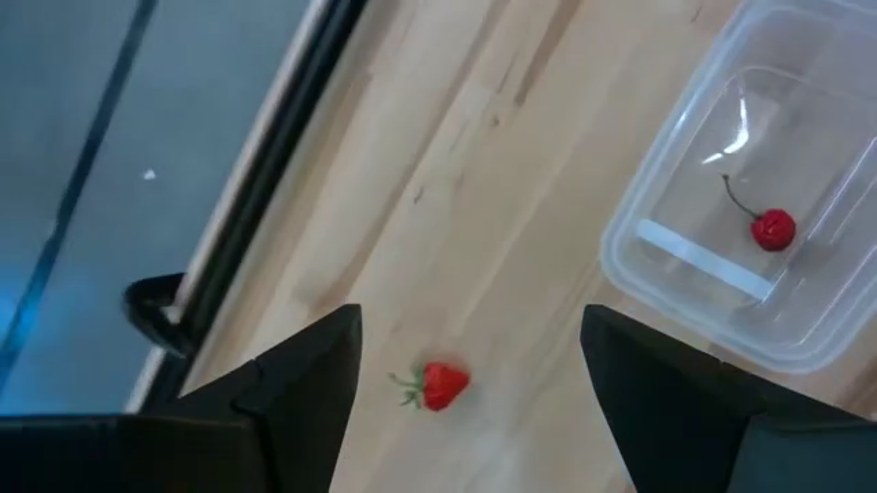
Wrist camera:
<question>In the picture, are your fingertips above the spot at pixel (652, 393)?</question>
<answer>Yes.</answer>
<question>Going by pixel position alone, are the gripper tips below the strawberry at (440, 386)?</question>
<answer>No.</answer>
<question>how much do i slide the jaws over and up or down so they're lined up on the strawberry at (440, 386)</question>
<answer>1.2 cm left, then 13.4 cm down.</answer>
